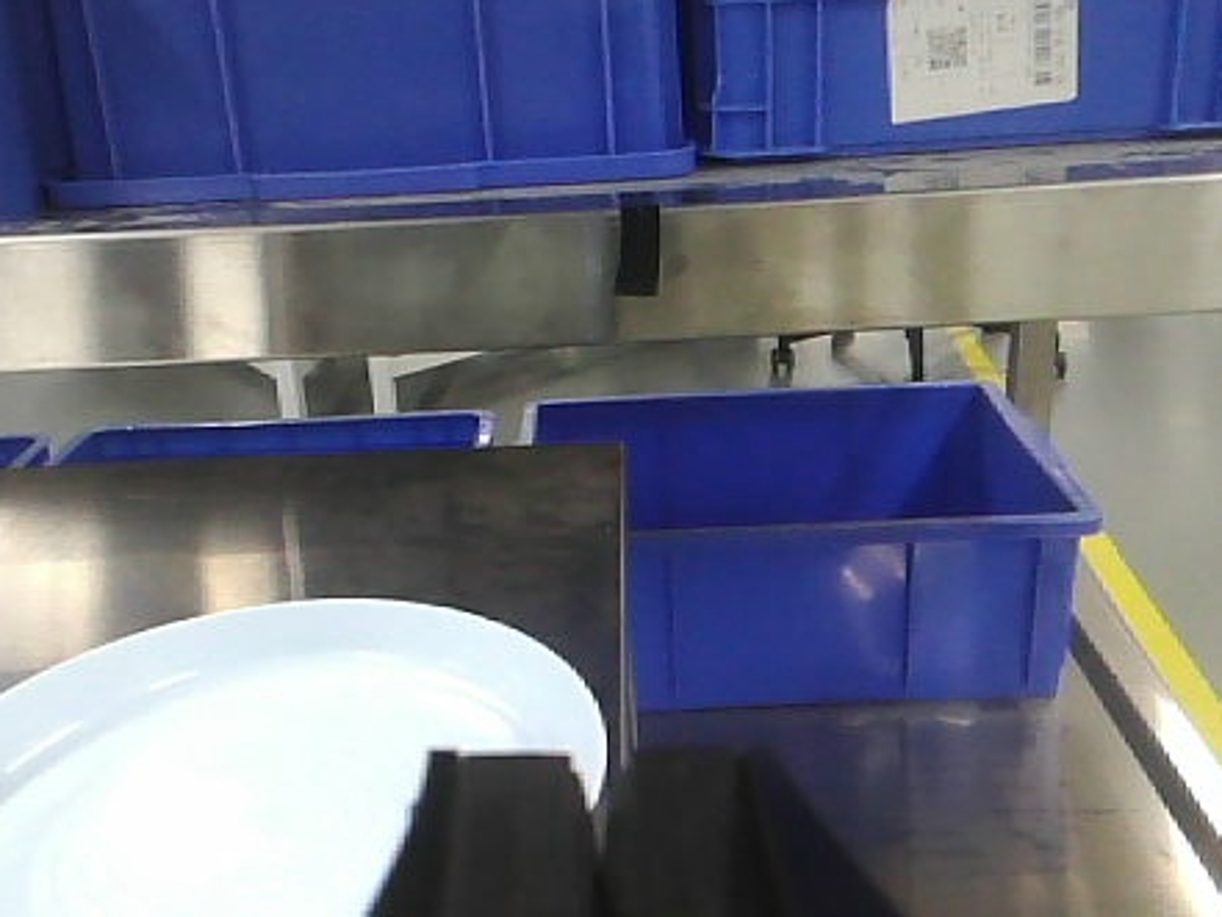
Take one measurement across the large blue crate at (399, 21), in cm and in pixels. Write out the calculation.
True size ≈ 32.9 cm
Edges: (57, 35), (671, 11)
Size in the image = sqrt((671 - 57)^2 + (35 - 11)^2) = 614 px
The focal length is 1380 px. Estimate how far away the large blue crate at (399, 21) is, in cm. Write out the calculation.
Depth = focal length * true size / size in the image = 1380 * 32.9 / 614 = 73.9 cm
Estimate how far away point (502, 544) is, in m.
0.53
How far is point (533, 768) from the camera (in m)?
0.11
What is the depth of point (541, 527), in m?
0.54
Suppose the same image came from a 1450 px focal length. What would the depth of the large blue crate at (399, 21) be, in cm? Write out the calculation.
Depth = focal length * true size / size in the image = 1450 * 32.9 / 614 = 77.7 cm
